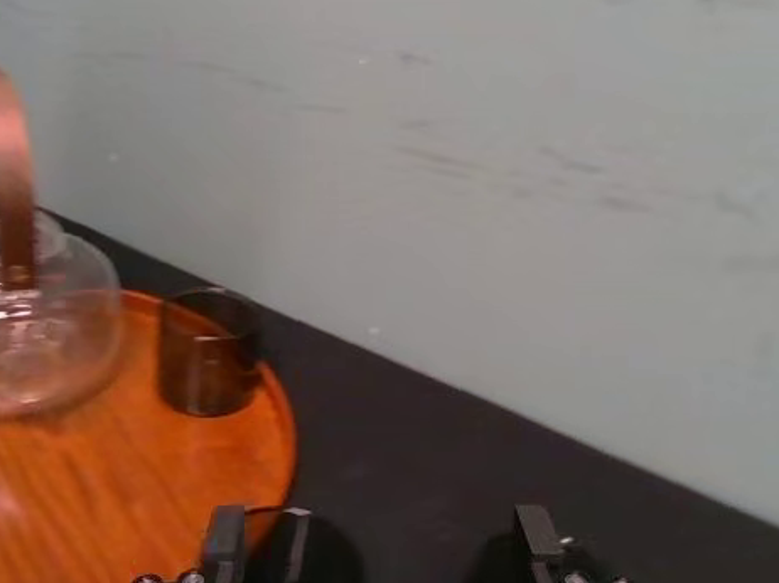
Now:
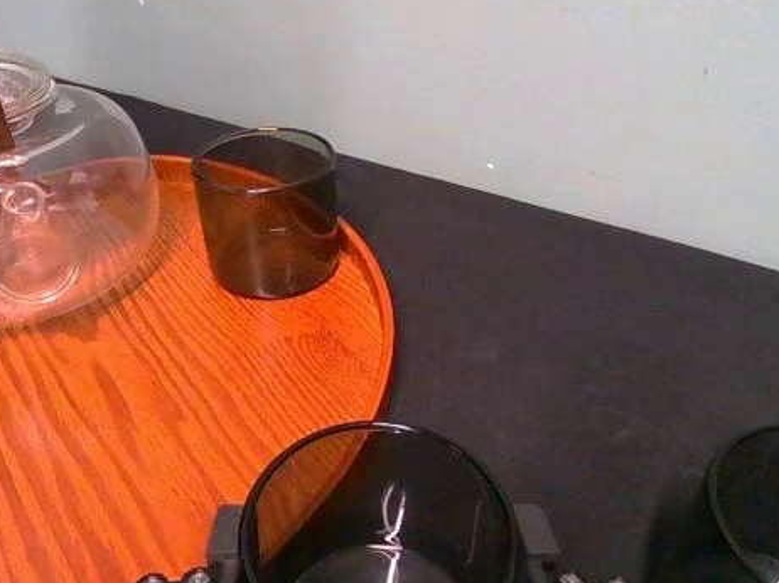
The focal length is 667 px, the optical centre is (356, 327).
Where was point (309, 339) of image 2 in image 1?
[227, 450]
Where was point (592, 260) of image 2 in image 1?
[440, 412]
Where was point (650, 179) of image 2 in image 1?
[485, 357]
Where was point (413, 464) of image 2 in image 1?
[309, 540]
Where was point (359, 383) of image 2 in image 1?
[265, 487]
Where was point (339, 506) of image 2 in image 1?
[253, 564]
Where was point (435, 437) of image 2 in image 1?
[326, 522]
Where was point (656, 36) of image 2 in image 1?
[492, 264]
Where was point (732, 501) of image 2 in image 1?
[498, 577]
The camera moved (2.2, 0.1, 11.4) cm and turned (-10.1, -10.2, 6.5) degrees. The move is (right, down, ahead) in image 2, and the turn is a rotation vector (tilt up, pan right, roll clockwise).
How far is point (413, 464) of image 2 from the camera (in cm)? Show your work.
Match in image 1: (309, 540)
Lens distortion: small
Without the rotation = (309, 540) rotated by (10.1, 10.2, -6.5) degrees = (445, 414)
Shift in y = 414 - 464 = -50 px
Pixels from centre = 414 - 327 = 87 px
Depth = (focal length * move down - pixels from centre * move ahead) / shift = (667 * 0.1 - 87 * 11.4) / (-50) = (66.7 - 991.8) / (-50) = -925.1 / (-50) = 18.5 cm
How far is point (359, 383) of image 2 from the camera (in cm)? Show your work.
Match in image 1: (265, 487)
Lens distortion: small
Without the rotation = (265, 487) rotated by (10.1, 10.2, -6.5) degrees = (397, 368)
Shift in x = 397 - 359 = 38 px
Pixels from centre = 397 - 356 = 41 px
Depth = (focal length * move right - pixels from centre * move ahead) / shift = (667 * 2.2 - 41 * 11.4) / 38 = (1467.4 - 467.4) / 38 = 1000 / 38 = 26.3 cm
